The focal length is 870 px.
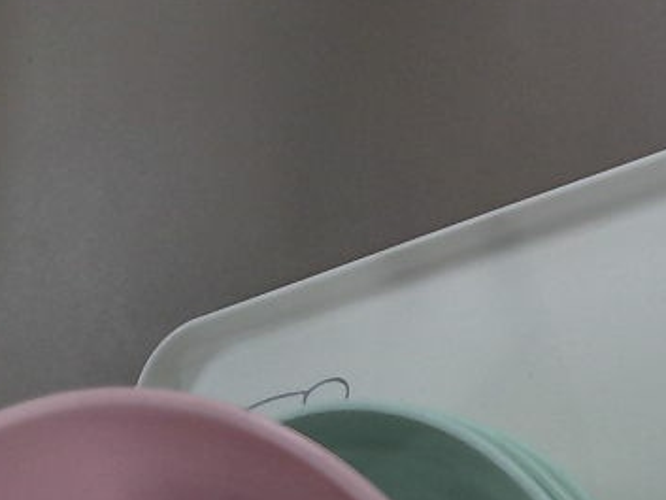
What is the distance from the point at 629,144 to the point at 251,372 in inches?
6.43

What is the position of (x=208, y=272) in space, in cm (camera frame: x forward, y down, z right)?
(36.7, 1.0, -5.1)

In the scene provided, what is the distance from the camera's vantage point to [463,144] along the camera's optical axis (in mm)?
324

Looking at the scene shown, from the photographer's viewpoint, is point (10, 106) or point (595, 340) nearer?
point (595, 340)

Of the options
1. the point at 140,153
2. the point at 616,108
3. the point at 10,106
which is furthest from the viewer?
the point at 10,106

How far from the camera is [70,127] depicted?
437 mm

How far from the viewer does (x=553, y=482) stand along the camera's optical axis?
26.4 centimetres

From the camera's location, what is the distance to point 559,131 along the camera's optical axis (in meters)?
0.305

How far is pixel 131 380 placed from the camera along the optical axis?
14.60 inches

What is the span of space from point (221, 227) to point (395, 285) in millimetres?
90

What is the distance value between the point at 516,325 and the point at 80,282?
20.7cm

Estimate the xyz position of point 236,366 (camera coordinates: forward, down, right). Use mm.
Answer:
(344, 46, -37)

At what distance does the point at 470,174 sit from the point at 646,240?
7.1 cm

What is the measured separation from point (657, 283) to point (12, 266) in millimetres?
298

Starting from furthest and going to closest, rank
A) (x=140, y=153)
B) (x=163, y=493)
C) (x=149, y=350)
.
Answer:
(x=140, y=153), (x=149, y=350), (x=163, y=493)

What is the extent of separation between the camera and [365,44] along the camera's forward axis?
0.362 metres

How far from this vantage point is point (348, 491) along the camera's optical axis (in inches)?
6.76

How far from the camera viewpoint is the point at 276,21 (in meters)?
0.390

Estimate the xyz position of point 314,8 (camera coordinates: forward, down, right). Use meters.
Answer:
(0.381, -0.103, -0.008)

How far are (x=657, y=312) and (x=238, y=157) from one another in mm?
189

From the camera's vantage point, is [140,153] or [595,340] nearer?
[595,340]

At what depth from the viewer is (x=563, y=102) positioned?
30.8 centimetres

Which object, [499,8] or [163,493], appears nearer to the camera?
[163,493]
